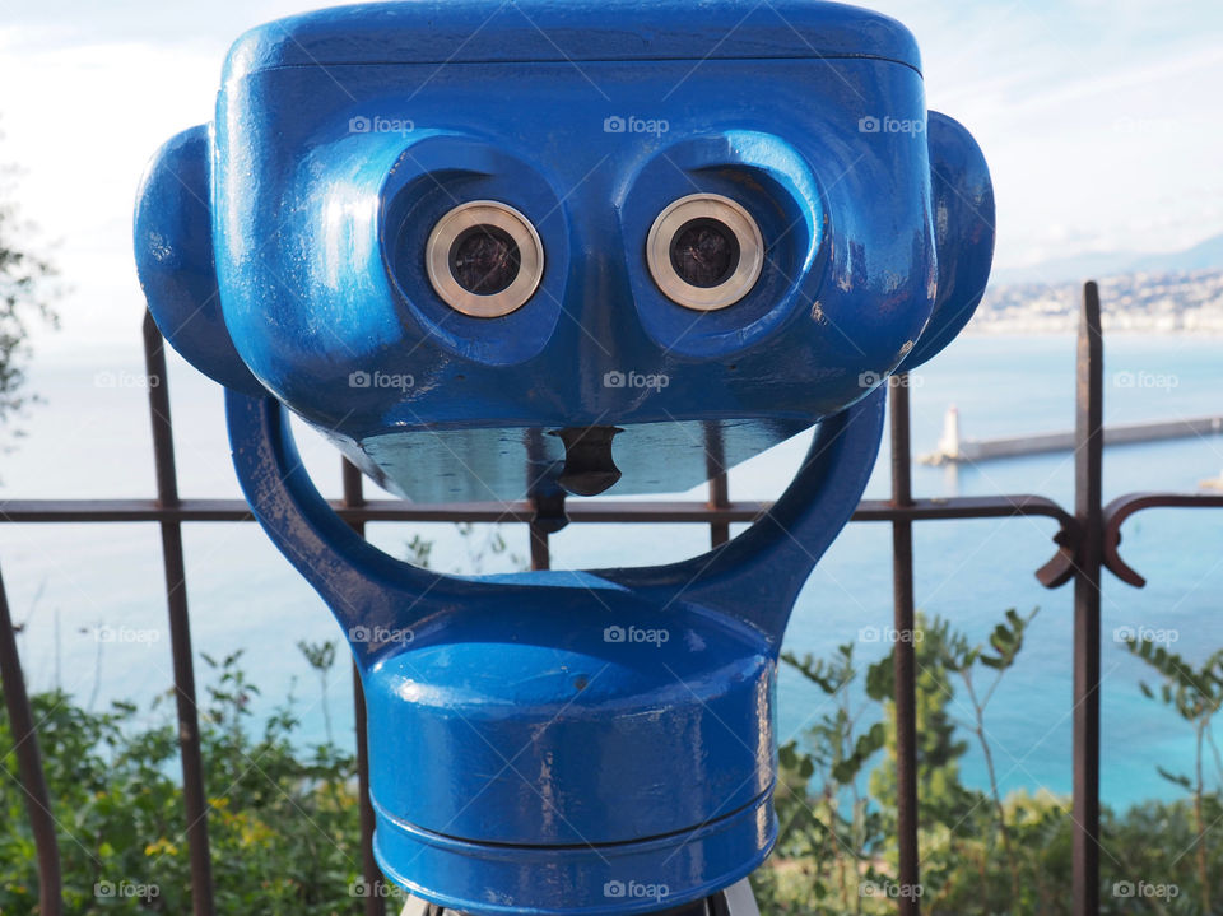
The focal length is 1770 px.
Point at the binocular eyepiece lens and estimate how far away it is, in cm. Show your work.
Location: (705, 252)
Edge pixels: (655, 221), (754, 284)
Span in the image = √((754 - 655)² + (284 - 221)²) = 117 px
Actual span ≈ 4.5 cm
Distance from the camera = focal length · actual span / span in the image = 1770 · 4.5 / 117 = 68.1 cm
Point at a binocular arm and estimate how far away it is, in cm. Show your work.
Location: (424, 593)
Edge pixels: (271, 536), (837, 531)
Span in the image = √((837 - 271)² + (536 - 531)²) = 566 px
Actual span ≈ 27.6 cm
Distance from the camera = focal length · actual span / span in the image = 1770 · 27.6 / 566 = 86.3 cm
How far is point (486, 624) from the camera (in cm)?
80.8
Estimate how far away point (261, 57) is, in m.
0.699
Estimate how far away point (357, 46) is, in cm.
68.7
